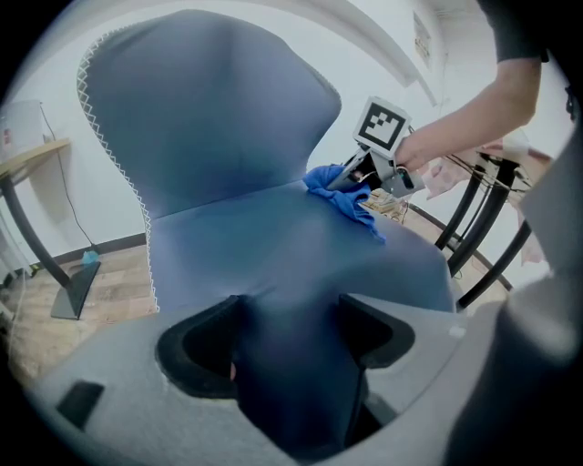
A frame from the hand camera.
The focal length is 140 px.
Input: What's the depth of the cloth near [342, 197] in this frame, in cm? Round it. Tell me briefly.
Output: In this image, the depth of the cloth near [342, 197] is roughly 24 centimetres.
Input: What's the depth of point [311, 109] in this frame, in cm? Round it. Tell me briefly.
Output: In this image, the depth of point [311, 109] is roughly 24 centimetres.
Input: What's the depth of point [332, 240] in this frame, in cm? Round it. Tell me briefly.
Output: In this image, the depth of point [332, 240] is roughly 14 centimetres.
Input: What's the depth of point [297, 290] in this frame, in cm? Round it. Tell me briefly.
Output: In this image, the depth of point [297, 290] is roughly 10 centimetres.
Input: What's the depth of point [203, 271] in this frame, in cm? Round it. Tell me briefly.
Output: In this image, the depth of point [203, 271] is roughly 12 centimetres.
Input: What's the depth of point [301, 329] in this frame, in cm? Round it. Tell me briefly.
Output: In this image, the depth of point [301, 329] is roughly 8 centimetres.
